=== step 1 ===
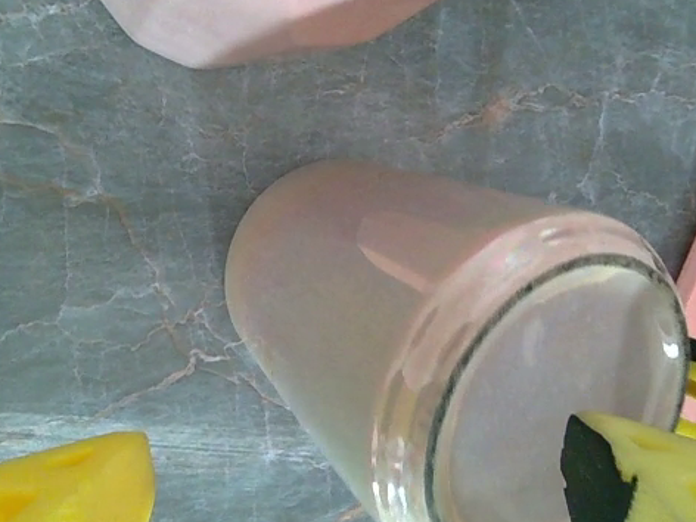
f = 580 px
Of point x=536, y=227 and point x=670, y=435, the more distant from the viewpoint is point x=536, y=227.
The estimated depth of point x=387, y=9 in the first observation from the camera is 10.3 cm.
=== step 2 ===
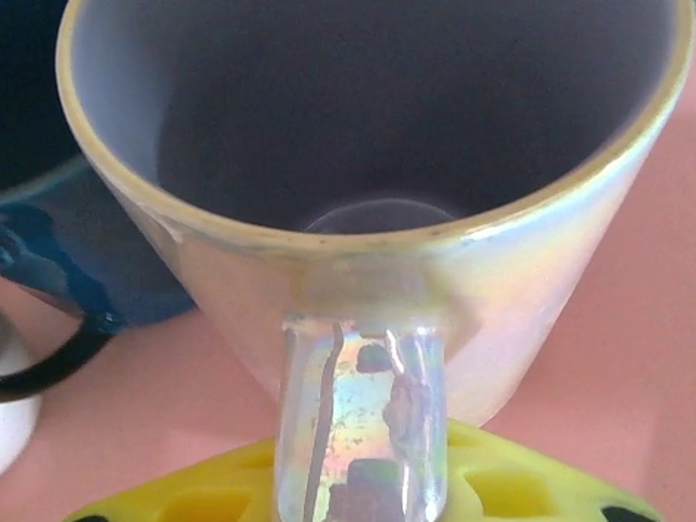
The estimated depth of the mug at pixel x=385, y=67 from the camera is 13.8 cm.
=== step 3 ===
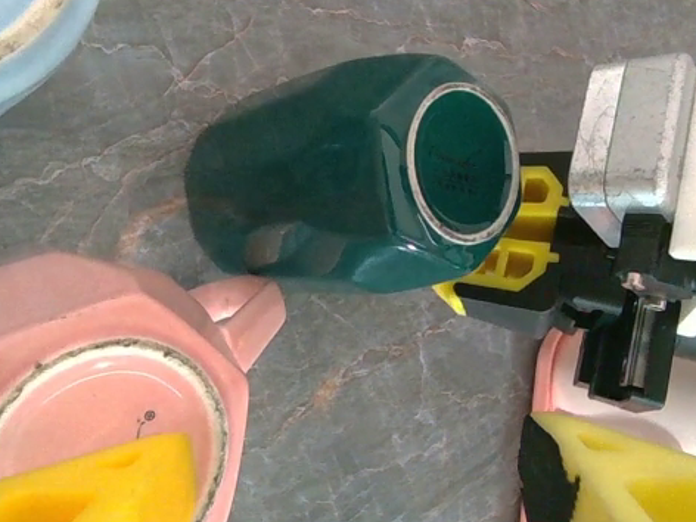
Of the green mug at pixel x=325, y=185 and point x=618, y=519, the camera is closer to point x=618, y=519.
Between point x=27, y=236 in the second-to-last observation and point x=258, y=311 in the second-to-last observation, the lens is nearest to point x=258, y=311 in the second-to-last observation.
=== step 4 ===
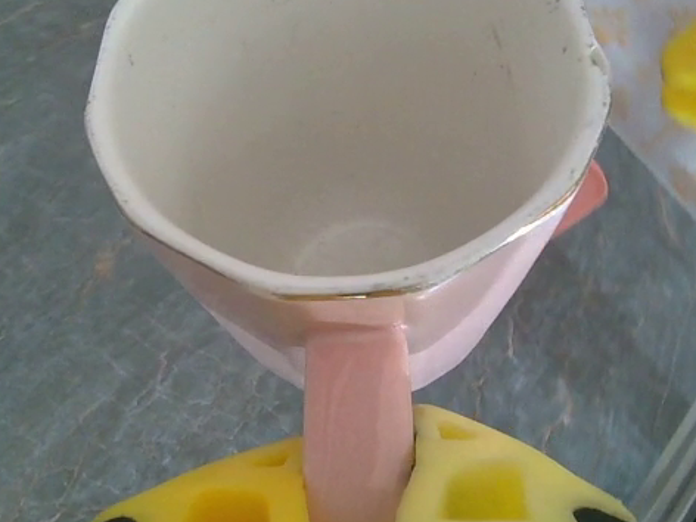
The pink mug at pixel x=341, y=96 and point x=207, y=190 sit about 4.1 cm from each other.
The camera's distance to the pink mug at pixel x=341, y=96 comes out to 14.2 cm.
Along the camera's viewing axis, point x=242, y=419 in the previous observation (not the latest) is 12.7 cm out.
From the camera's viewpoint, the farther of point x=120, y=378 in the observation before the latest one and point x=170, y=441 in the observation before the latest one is point x=120, y=378 in the observation before the latest one.
